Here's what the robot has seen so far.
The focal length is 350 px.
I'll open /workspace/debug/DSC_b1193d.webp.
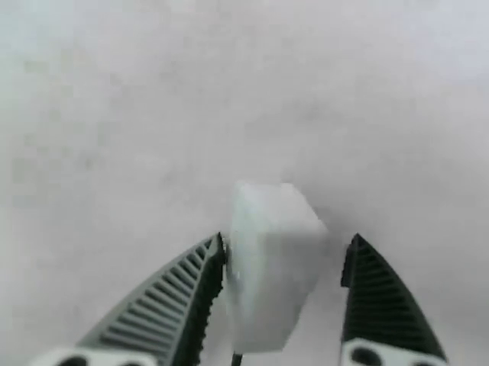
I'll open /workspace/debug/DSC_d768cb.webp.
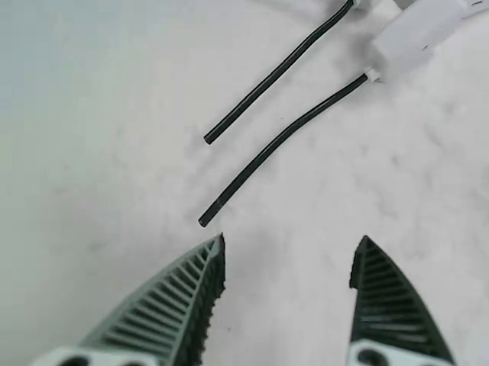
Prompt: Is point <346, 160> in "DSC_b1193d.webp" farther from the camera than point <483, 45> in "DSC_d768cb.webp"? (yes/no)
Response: No

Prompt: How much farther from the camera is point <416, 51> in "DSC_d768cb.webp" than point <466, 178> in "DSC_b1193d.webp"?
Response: 6.6 cm

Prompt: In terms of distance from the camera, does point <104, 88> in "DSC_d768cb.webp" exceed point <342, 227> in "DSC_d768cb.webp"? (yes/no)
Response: Yes

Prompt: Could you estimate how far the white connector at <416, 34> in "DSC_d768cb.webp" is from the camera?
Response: 17.4 cm

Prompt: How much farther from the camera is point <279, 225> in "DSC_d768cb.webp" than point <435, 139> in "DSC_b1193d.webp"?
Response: 6.1 cm

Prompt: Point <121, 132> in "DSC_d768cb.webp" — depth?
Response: 19.4 cm

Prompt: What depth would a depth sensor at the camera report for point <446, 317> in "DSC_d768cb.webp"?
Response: 14.4 cm

